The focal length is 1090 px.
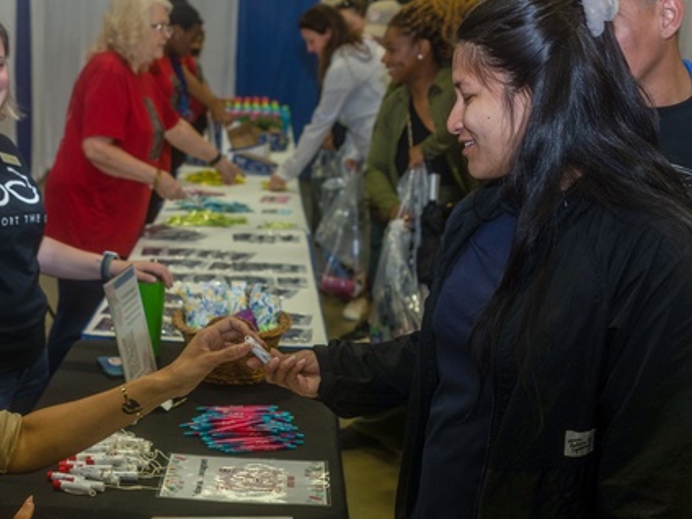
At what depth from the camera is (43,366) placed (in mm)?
2627

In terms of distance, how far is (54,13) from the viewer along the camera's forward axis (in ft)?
35.0

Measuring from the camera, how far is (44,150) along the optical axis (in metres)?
10.2

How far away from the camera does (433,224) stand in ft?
12.5

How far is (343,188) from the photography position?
5.65 metres

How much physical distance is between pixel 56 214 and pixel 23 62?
19.9ft

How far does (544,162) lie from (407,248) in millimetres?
2429

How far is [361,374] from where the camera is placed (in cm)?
192

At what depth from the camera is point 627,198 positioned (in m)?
1.42

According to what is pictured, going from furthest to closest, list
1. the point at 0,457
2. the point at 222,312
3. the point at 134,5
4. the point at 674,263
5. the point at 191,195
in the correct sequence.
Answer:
1. the point at 191,195
2. the point at 134,5
3. the point at 222,312
4. the point at 0,457
5. the point at 674,263

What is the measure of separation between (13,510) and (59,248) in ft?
4.10

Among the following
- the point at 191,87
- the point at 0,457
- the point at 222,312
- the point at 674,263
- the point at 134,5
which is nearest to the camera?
the point at 674,263

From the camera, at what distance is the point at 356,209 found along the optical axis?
5716 millimetres

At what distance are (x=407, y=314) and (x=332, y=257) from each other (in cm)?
202

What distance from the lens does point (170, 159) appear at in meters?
6.10

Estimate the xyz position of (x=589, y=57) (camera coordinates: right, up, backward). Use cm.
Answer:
(30, 25, -144)

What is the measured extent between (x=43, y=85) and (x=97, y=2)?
1053 mm

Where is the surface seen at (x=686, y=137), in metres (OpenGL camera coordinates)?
(0.54, 0.20, -1.89)

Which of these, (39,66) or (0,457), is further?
(39,66)

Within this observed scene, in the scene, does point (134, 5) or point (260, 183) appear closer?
point (134, 5)

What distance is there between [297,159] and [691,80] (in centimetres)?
362

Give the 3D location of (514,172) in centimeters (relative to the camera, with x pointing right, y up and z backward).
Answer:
(21, 11, -147)

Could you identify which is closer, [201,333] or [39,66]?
[201,333]
